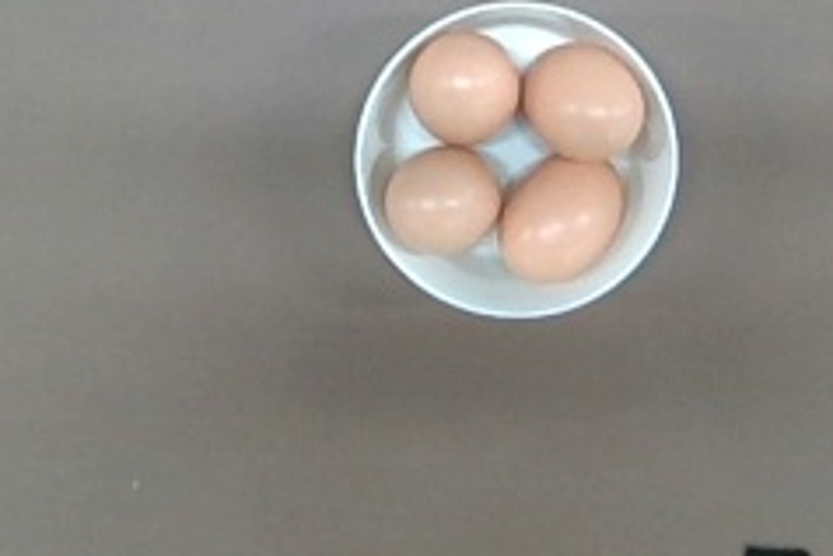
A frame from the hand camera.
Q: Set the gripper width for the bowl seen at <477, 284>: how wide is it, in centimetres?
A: 12.1 centimetres
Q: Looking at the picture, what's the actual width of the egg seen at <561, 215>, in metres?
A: 0.045 metres
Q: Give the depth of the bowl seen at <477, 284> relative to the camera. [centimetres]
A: 51.7 centimetres
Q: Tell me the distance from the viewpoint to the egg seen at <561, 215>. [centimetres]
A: 50.4 centimetres
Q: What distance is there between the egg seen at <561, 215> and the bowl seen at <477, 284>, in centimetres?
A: 4.3 centimetres
